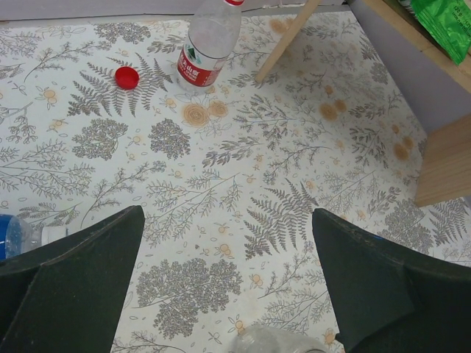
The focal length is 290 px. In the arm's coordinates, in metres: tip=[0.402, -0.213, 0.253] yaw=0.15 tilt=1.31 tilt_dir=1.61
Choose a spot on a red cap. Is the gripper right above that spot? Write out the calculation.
Red cap: at (126, 76)
Where the gripper would land: (156, 265)
Offset right in the picture ≈ -0.071 m
Offset up in the picture ≈ 0.250 m
Picture right, in the arm's axes = (cos(yaw), sin(yaw)) = (cos(0.15), sin(0.15)) = (0.989, 0.149)
Picture up, in the arm's axes = (-sin(yaw), cos(yaw)) = (-0.149, 0.989)
Move = offset right × picture right + offset up × picture up = -0.071 × (0.989, 0.149) + 0.250 × (-0.149, 0.989) = (-0.107, 0.237) m
Goal = tip + move = (0.402, -0.213) + (-0.107, 0.237) = (0.295, 0.024) m
Length of the move = √((-0.107)² + 0.237²) = 0.260 m
Lined up (within 0.02 m)? 0.260 ≥ 0.02, so no
